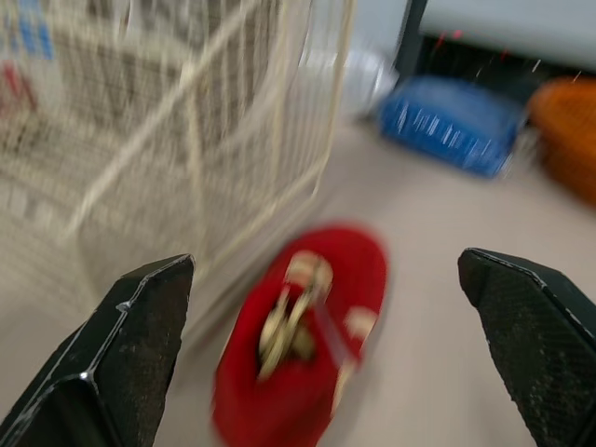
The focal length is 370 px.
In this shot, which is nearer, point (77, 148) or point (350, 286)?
point (350, 286)

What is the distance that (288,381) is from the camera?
0.154m

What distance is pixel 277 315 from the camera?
16.7 cm

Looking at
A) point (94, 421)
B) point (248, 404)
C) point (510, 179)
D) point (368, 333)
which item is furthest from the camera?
point (510, 179)

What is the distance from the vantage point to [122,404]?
62 mm

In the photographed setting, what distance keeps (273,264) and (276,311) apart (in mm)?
74

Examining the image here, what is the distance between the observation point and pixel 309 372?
0.158m

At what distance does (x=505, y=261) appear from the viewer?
0.272ft

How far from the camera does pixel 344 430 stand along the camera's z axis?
0.175 m

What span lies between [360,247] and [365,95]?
266 mm

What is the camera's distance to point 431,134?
385mm

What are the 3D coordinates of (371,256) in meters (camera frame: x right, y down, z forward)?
(0.048, 0.019, 0.235)

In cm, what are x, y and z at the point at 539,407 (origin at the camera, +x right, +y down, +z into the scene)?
(4.7, 3.5, 6.9)

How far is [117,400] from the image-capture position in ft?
0.199

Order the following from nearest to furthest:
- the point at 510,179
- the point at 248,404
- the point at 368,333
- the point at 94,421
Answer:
1. the point at 94,421
2. the point at 248,404
3. the point at 368,333
4. the point at 510,179

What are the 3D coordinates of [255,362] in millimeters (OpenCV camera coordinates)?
(-18, 60, 159)

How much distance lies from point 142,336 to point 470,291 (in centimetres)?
8.2

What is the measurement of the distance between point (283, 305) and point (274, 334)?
0.047 ft

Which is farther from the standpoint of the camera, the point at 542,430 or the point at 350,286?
the point at 350,286

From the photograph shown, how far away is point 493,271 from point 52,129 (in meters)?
0.374

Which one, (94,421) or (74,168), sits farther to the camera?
(74,168)

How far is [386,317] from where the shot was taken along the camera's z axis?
0.739ft

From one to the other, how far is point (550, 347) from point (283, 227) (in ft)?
0.720
